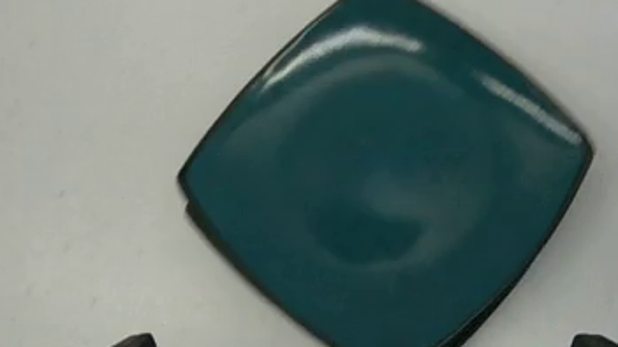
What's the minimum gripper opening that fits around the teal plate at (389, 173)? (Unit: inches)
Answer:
7.4 inches.
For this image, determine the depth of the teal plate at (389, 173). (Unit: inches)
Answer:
15.4 inches.
